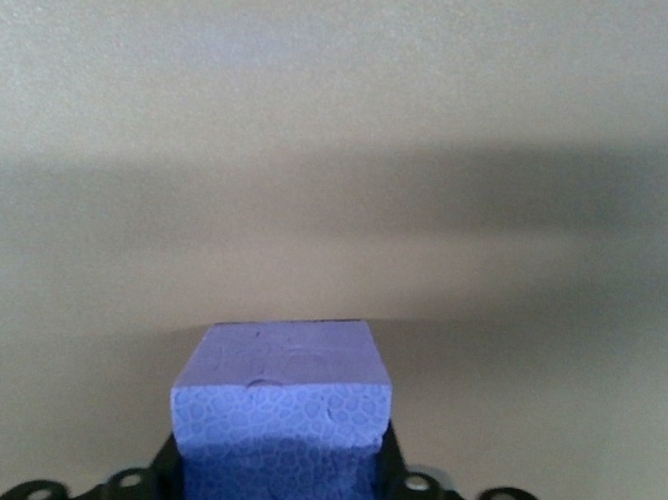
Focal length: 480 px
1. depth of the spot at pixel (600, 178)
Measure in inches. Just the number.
6.8
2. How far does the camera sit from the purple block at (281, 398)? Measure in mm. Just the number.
125
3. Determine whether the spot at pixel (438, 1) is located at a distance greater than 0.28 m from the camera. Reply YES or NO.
NO
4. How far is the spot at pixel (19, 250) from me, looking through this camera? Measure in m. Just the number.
0.154
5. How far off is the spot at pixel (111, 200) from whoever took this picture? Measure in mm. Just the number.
153
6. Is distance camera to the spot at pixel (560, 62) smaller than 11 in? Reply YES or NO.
YES
